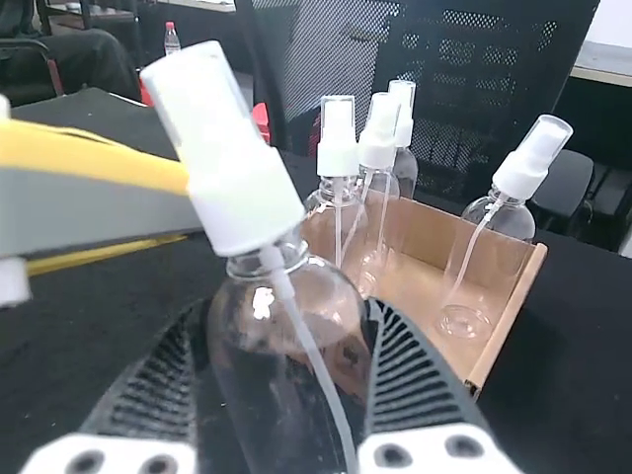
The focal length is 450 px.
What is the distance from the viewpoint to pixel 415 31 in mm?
545

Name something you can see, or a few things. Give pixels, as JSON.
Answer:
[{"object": "clear round plastic bottle", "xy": [287, 366]}]

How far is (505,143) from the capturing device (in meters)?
0.566

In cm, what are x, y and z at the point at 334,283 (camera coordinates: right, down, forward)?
(0.6, 1.3, 11.2)

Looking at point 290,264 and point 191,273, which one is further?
point 191,273

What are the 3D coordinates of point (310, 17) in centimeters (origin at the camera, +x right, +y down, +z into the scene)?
(0.0, -29.4, 61.5)

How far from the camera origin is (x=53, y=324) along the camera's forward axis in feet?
0.934

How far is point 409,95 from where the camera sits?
27.1cm

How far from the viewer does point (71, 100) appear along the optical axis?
0.608 m

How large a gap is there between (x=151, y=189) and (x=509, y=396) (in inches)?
9.72

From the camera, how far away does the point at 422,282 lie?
13.01 inches

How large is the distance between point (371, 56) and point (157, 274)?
42.3cm

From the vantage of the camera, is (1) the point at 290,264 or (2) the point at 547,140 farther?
(2) the point at 547,140

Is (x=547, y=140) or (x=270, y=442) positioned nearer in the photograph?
(x=270, y=442)

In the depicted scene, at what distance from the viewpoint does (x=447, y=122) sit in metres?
0.584

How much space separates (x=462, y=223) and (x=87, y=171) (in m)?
0.237

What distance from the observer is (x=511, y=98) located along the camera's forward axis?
0.534m

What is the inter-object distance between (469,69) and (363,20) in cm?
15.0
